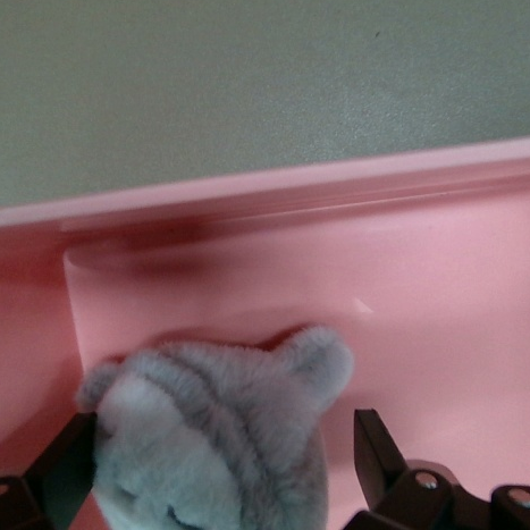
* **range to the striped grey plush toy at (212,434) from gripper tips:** 0.016 metres
